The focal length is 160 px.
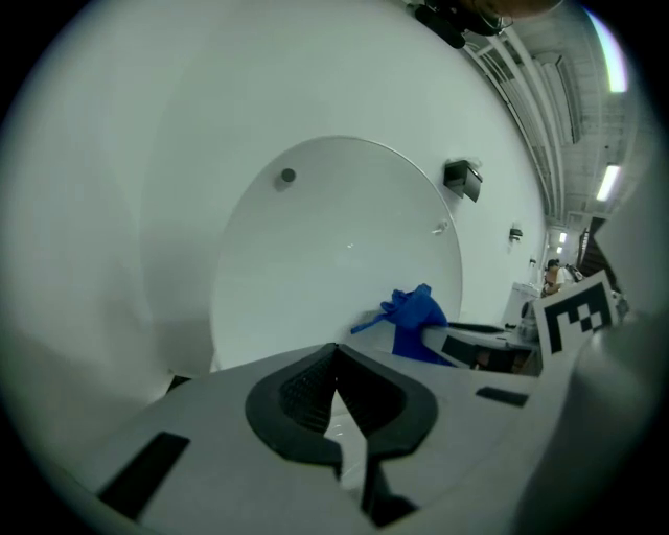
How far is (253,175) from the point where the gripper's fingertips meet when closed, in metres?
0.449

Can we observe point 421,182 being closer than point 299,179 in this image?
No

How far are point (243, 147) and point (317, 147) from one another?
0.332 metres

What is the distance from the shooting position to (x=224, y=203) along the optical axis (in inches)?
13.93

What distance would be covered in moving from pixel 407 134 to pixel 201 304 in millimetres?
916

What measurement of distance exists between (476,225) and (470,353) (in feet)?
3.145

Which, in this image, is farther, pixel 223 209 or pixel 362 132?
pixel 362 132

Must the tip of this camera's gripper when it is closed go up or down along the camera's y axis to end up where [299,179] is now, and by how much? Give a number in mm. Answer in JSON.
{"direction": "up", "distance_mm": 155}

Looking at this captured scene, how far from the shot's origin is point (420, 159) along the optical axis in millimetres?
499

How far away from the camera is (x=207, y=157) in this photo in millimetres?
305

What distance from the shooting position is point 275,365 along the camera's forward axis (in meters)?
0.072

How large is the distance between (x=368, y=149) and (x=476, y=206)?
89.2 cm

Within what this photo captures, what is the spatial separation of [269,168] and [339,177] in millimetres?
86

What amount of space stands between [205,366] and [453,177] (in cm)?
124.2

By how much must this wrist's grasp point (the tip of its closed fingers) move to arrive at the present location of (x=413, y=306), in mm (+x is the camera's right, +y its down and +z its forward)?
(86, -6, 63)

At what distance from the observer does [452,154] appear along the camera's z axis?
54.0cm

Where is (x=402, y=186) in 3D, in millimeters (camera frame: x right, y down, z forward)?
(108, -126, 220)

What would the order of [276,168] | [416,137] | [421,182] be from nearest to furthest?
[276,168], [421,182], [416,137]

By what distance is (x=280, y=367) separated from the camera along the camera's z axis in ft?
0.231

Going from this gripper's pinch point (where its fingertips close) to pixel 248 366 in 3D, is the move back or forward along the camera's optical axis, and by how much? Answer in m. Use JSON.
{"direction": "back", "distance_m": 0.041}

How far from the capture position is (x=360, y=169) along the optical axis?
0.195 meters

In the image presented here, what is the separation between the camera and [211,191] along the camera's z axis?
33.5 centimetres

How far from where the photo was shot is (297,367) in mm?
72

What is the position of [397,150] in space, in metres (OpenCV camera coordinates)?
(0.227, -0.413, 0.465)

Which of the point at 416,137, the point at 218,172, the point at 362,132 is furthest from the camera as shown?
the point at 416,137

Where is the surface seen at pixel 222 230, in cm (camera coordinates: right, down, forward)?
(-30.0, -9.9, 36.8)
